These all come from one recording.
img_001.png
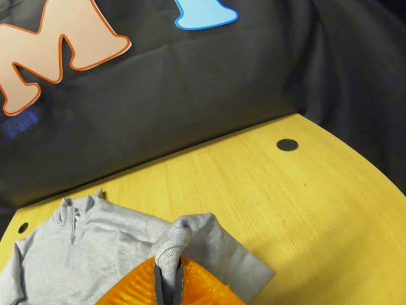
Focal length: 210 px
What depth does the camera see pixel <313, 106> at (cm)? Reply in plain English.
57 centimeters or so.
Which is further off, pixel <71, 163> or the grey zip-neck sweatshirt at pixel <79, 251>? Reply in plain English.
Probably pixel <71, 163>.
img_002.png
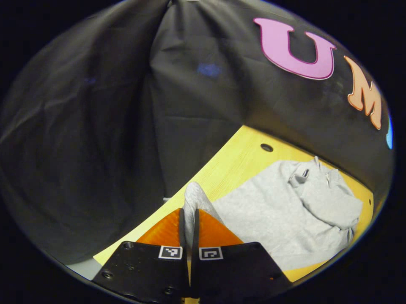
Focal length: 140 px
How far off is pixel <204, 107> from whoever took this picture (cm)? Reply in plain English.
Depth: 55 centimeters.
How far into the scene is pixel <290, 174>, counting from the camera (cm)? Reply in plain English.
It's about 31 centimeters away.
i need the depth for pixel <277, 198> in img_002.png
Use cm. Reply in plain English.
I'd say 25 centimeters.
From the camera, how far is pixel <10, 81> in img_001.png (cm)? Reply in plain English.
About 29 centimeters.
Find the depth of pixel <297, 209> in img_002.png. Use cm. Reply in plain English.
Approximately 22 centimeters.
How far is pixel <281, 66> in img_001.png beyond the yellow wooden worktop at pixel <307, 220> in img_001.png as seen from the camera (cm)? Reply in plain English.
19 centimeters behind.
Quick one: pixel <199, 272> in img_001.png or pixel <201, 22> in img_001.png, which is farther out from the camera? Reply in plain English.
Probably pixel <201, 22> in img_001.png.
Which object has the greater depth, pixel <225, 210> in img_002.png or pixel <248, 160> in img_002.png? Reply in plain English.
Pixel <248, 160> in img_002.png is the farther one.
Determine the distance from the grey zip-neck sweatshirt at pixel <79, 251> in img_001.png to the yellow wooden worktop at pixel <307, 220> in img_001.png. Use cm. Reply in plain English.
It comes to 44 centimeters.
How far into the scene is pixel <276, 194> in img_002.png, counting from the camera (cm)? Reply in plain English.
About 26 centimeters.
